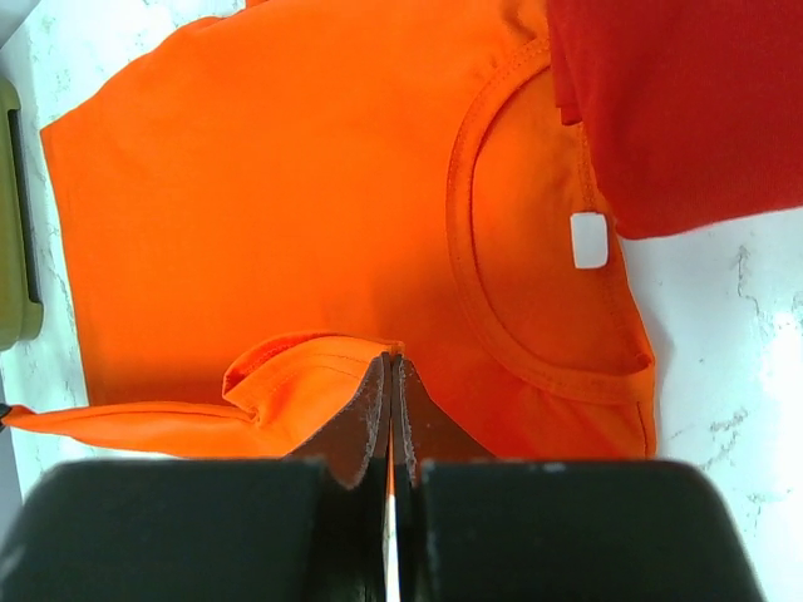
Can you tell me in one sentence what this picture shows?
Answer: A dark gripper is at an orange garment spread on a white marbled surface, with a folded red cloth at the upper right and a green object at the left edge.
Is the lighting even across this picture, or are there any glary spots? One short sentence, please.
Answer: The scene is brightly lit, with some glare on the white surface at the right.
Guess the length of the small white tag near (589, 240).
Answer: Somewhere around 2.7 cm.
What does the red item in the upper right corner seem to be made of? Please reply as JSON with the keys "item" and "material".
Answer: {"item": "red folded item", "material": "fabric"}
